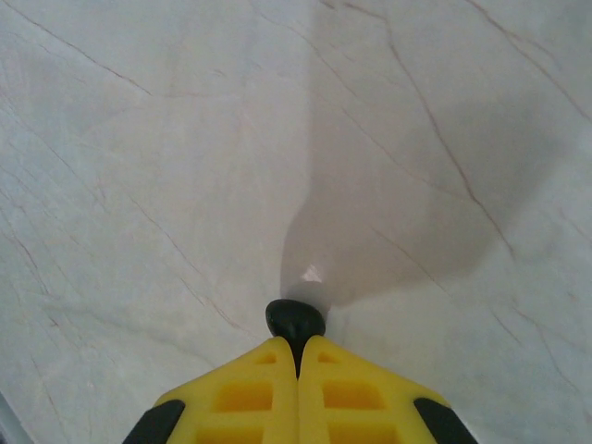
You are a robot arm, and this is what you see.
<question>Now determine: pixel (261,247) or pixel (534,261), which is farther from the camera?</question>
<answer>pixel (261,247)</answer>
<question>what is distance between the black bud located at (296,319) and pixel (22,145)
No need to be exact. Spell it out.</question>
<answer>thirteen centimetres</answer>
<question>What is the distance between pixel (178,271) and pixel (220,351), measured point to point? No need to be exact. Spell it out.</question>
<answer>three centimetres</answer>
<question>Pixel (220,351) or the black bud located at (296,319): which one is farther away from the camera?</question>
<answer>pixel (220,351)</answer>
